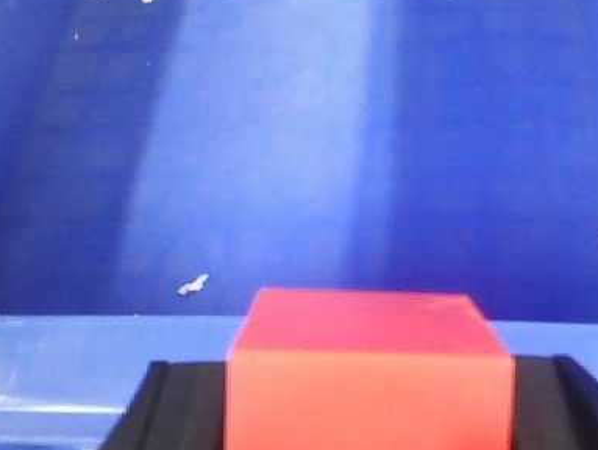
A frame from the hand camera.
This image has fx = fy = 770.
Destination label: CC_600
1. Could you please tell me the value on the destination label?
CC_600
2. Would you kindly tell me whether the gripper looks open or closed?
Partly open, closed around an object.
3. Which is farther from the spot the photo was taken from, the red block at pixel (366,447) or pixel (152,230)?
Pixel (152,230) is further.
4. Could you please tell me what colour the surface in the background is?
It is blue.
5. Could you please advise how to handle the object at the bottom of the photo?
Please keep a steady, gentle grip on its sides and lower it slowly before letting go.
